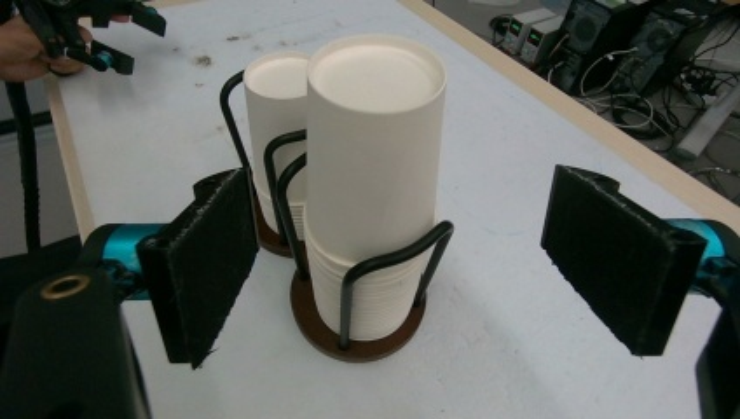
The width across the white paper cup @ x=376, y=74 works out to 5.5 cm.
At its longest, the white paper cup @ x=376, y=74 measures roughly 10.2 cm.
